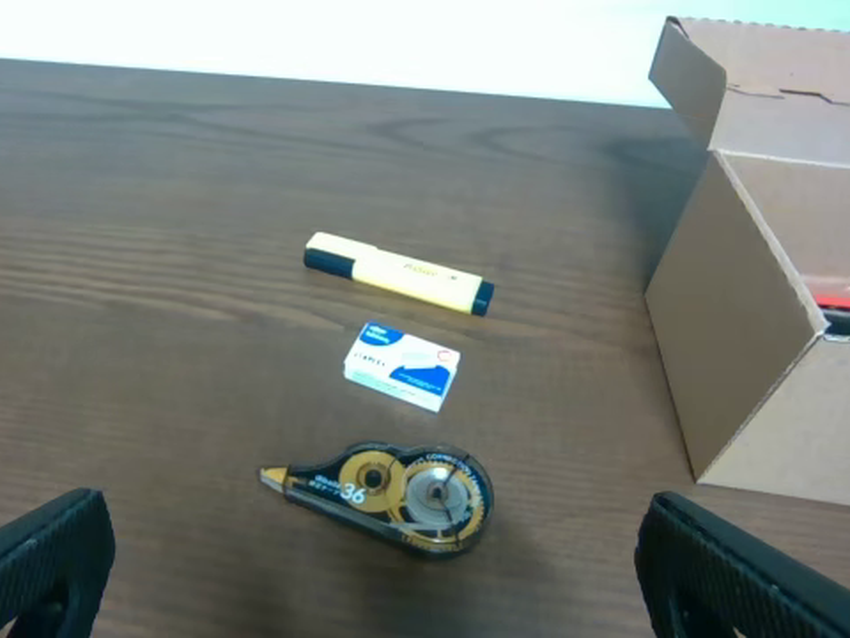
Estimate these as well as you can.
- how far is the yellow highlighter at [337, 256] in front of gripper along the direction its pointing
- About 261 millimeters
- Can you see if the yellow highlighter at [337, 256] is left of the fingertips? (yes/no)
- Yes
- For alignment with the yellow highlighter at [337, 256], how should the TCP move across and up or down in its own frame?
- 20 millimeters to the left and 47 millimeters down
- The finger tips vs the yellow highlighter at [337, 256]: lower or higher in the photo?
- Lower
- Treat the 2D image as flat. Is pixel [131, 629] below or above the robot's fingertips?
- Below
